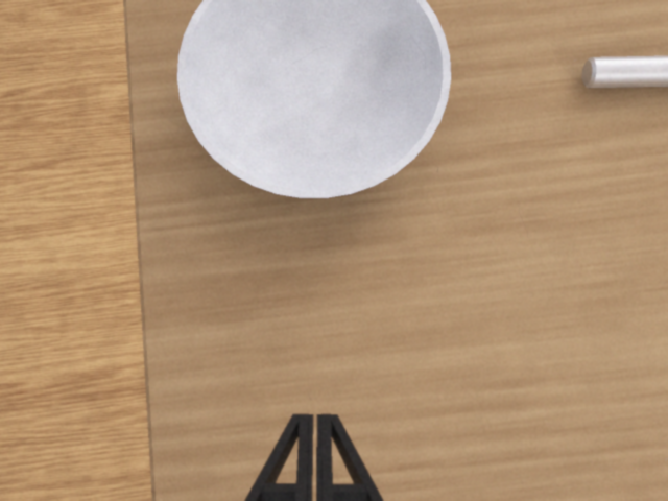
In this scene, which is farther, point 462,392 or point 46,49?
point 46,49

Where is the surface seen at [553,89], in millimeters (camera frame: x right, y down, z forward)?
(96, -71, 268)

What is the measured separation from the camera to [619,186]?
259mm

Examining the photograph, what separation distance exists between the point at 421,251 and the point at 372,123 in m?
0.06

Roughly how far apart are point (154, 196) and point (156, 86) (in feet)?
0.17

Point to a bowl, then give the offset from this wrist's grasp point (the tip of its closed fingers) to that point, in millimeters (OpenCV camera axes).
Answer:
[313,90], offset (-5, -106, 130)

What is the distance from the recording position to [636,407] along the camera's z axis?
0.24 meters

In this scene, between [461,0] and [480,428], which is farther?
[461,0]

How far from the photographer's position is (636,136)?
0.26 metres

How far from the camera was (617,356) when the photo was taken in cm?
24.4

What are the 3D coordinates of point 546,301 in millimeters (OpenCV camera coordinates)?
(86, 21, 248)

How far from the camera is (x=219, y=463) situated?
9.14 inches

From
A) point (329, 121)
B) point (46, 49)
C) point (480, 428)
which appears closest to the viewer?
point (480, 428)

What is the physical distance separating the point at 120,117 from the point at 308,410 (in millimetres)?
1104

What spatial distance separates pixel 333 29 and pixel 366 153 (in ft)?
0.20

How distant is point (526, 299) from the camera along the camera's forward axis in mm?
248

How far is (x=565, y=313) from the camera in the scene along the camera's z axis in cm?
24.7

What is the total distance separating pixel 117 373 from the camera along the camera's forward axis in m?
1.10
